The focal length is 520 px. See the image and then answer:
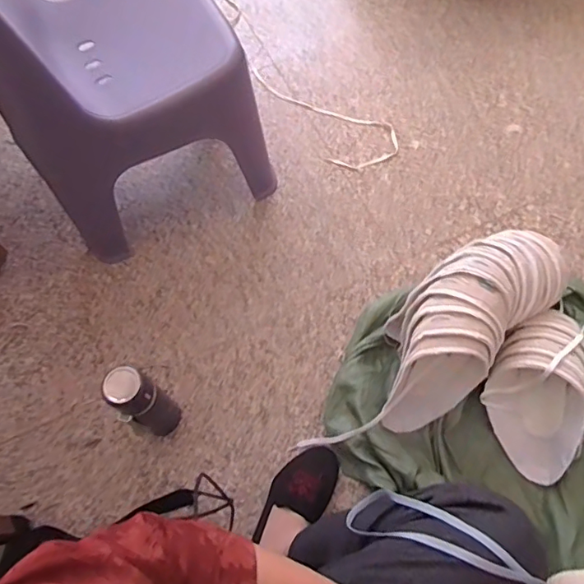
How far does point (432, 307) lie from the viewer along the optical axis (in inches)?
32.67

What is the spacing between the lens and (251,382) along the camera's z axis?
96.1 centimetres

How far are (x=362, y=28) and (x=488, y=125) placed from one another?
0.423m

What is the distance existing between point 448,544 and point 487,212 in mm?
806

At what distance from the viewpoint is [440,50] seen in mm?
1296

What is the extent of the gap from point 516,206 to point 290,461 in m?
0.716

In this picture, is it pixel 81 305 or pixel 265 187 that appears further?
pixel 265 187

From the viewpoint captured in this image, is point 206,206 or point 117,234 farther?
point 206,206

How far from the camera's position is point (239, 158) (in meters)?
1.040

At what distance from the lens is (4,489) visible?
0.872 meters

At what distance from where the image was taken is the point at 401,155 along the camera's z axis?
1169 mm

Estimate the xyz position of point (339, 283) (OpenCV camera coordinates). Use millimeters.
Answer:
(95, -17, 1048)

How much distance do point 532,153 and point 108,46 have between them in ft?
2.980

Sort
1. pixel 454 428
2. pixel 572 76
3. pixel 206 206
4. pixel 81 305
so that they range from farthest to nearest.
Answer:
pixel 572 76, pixel 206 206, pixel 81 305, pixel 454 428

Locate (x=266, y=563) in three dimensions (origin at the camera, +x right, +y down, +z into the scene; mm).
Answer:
(-19, 205, 395)

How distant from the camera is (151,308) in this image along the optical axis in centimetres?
101.7

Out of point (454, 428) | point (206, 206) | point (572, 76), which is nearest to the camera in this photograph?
point (454, 428)

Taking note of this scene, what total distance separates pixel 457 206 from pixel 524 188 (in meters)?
0.158

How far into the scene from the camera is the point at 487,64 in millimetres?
1279

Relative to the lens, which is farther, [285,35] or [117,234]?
[285,35]

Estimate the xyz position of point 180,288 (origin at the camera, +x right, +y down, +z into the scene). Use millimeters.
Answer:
(-222, -7, 1038)

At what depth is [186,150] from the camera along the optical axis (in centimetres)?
117.3

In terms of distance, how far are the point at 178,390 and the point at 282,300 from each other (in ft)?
0.856
